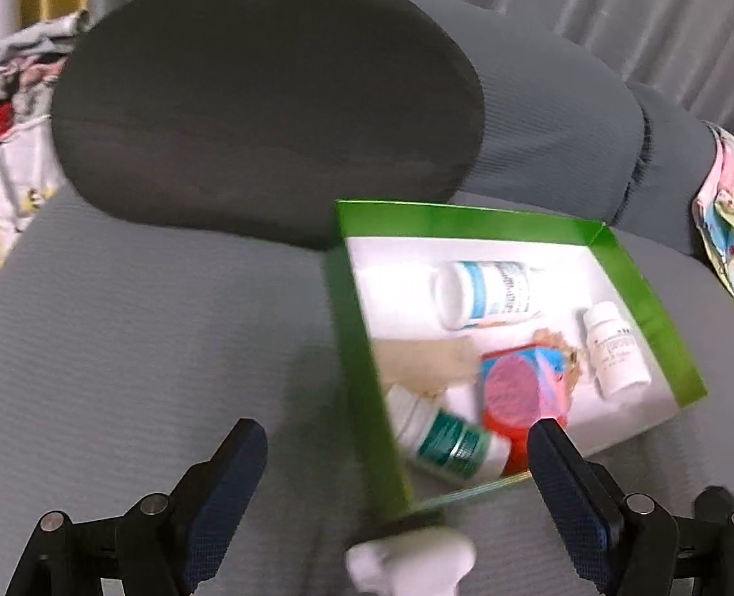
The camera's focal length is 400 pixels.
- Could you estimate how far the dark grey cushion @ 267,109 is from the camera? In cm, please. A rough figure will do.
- 28 cm.
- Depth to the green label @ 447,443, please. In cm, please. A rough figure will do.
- 20 cm.
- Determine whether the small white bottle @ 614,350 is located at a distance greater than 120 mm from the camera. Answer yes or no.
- Yes.
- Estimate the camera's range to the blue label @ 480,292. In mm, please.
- 271 mm.
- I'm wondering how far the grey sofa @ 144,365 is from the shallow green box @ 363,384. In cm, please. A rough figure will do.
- 15 cm.
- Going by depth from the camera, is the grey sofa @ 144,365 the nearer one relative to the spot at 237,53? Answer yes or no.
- Yes.
